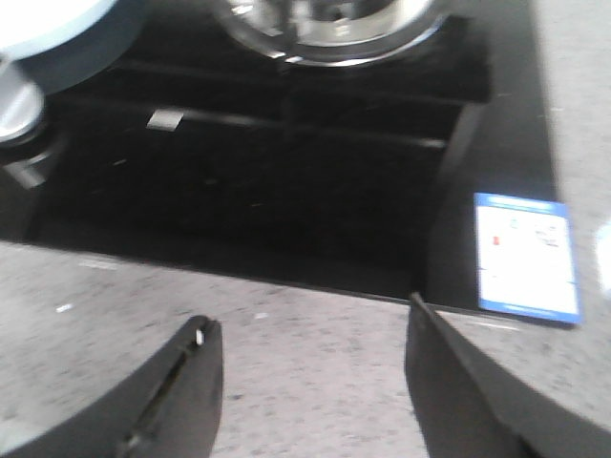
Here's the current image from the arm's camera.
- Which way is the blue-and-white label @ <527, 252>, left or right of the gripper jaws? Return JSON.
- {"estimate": "right"}
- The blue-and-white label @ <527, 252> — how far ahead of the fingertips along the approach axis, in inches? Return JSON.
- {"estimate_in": 4.9}
